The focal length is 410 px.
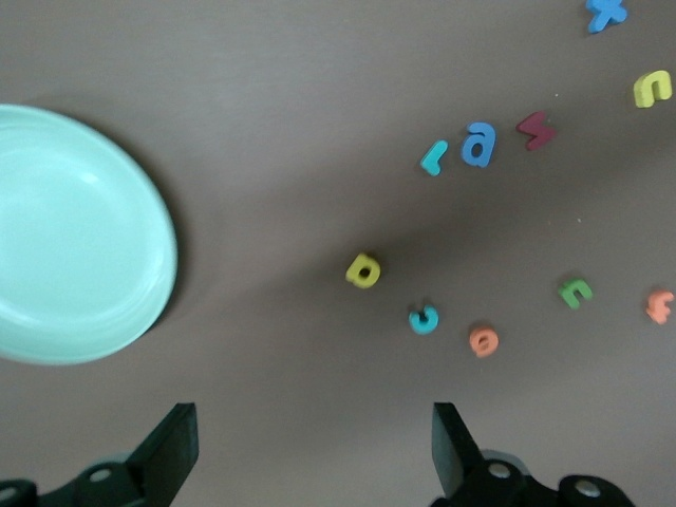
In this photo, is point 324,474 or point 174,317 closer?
point 174,317

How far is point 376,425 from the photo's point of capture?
1.335 ft

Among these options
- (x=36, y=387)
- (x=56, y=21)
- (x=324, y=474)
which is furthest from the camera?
(x=324, y=474)

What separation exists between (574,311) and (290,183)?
0.946ft

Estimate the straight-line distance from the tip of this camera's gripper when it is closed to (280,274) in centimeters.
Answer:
19.7

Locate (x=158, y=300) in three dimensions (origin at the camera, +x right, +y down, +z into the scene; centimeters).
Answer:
(-14.6, 3.4, 32.7)

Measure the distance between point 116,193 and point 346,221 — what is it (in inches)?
7.10

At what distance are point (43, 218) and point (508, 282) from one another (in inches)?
15.35

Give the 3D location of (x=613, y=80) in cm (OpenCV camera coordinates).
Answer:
(21.5, -14.0, 32.1)

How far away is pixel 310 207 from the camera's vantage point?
0.335 meters

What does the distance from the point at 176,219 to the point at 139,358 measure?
13.5 cm

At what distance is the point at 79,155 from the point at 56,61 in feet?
0.214

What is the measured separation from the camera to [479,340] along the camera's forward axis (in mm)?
383

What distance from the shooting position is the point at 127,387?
1.222ft

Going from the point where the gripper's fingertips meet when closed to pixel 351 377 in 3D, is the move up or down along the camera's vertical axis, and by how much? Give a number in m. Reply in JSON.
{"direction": "down", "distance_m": 0.051}

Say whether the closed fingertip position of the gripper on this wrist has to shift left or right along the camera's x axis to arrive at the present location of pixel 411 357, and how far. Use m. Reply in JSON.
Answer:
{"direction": "right", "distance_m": 0.077}

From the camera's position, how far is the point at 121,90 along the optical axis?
29.7 cm

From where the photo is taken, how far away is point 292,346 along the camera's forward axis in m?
0.373

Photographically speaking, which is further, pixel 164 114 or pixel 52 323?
pixel 52 323

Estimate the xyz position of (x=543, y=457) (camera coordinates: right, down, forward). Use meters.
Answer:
(0.218, 0.215, 0.437)

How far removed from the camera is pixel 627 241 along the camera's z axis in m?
0.365

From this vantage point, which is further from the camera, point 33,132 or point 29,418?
point 29,418

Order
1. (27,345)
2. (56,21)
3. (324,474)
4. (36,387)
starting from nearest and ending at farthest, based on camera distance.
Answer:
(56,21) → (27,345) → (36,387) → (324,474)

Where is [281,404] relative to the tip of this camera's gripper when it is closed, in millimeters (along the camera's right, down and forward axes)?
(-47, 77, 227)

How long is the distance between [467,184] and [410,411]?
226mm

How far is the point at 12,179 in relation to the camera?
11.96 inches

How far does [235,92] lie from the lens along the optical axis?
0.996 ft
